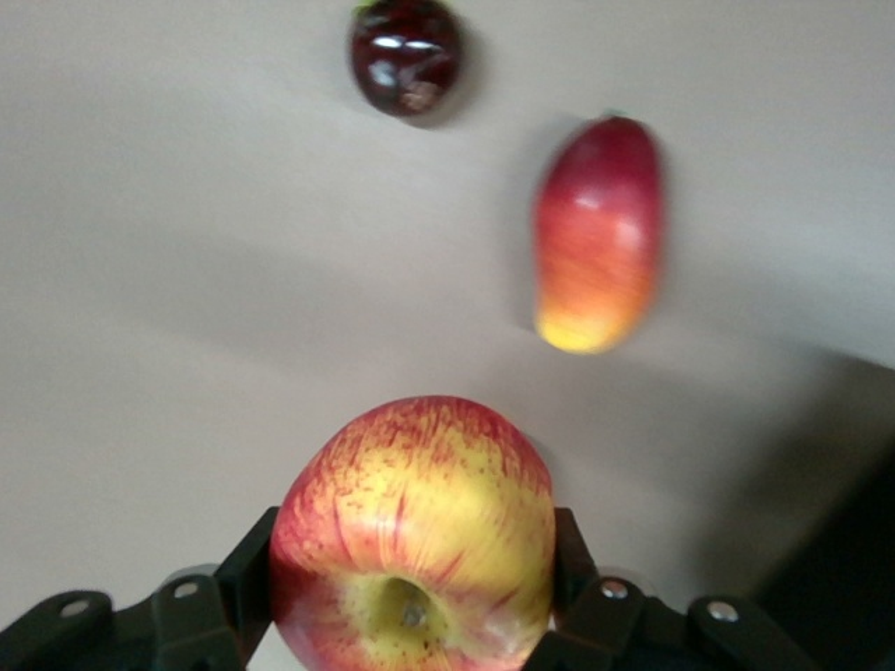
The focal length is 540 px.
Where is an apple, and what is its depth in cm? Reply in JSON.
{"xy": [414, 534], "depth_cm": 11.8}
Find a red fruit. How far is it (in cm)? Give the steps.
Pixel: (406, 41)
Endpoints: (351, 58), (460, 58)
Span in pixels = 460 − 351 = 109 px
True span ≈ 5.5 cm
Depth = focal length × true span / span in pixels = 540 × 5.5 / 109 = 27.2 cm
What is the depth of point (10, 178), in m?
0.375
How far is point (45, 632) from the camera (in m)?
0.095
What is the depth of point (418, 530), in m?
0.119
